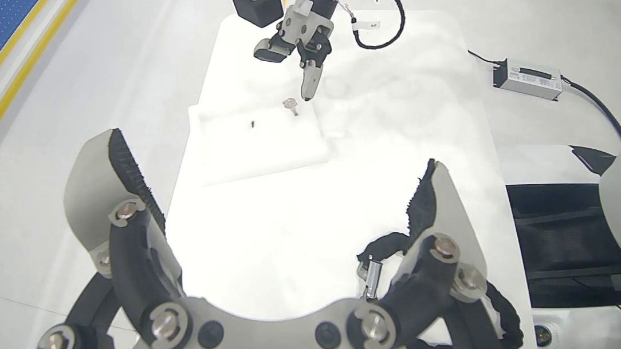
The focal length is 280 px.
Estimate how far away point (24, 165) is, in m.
1.36
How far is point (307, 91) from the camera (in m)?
0.39
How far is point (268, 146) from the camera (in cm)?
53.5
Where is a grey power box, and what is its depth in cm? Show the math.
Location: (514, 75)
Edge pixels: (493, 70), (561, 86)
Apparent size = √((561 − 493)² + (86 − 70)²) = 70 px
Actual size ≈ 29.3 cm
Depth = focal length × actual size ÷ apparent size = 280 × 29.3 ÷ 70 = 117.2 cm
